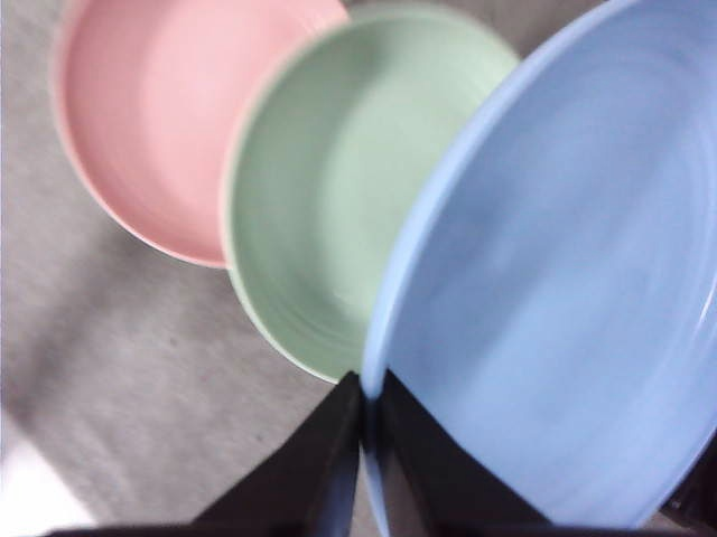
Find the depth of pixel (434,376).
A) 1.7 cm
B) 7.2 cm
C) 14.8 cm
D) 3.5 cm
C
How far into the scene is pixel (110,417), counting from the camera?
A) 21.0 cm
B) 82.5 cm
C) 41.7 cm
C
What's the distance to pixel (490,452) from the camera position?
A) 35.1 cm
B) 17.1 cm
B
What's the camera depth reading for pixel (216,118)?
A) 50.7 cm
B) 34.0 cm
B
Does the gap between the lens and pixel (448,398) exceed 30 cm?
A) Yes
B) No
B
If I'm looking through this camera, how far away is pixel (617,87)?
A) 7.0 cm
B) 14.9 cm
B
